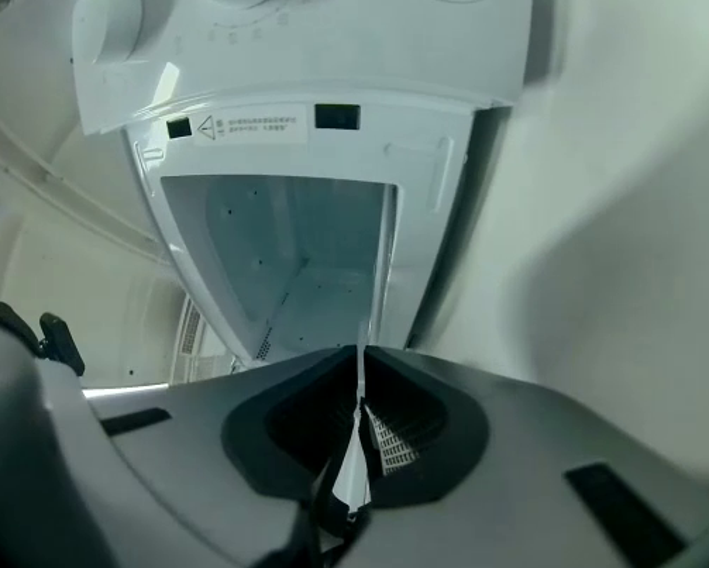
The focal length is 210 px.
Q: Please compute the straight-line distance between point [251, 338] and point [472, 264]. In metres, please.
A: 0.30
Q: Distance from camera: which is greater, point [175, 271] or point [472, 264]?
A: point [175, 271]
Q: whats closer to the camera point [212, 357] or point [251, 338]
A: point [251, 338]
Q: What distance separates point [375, 172] from the camera, in metres?
A: 0.10
